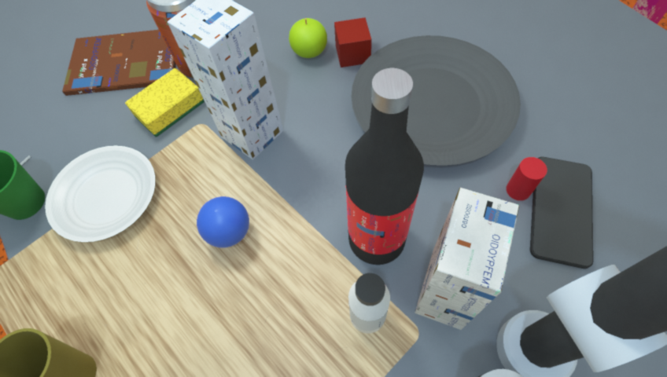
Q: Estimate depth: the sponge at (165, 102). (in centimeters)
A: 67.1
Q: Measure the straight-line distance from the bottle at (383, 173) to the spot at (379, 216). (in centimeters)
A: 6.5
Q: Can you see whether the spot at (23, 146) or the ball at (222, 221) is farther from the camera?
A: spot at (23, 146)
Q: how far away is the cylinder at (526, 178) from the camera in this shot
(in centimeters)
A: 55.6
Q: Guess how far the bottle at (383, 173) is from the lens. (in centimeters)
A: 38.8
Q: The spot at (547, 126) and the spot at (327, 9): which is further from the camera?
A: spot at (327, 9)
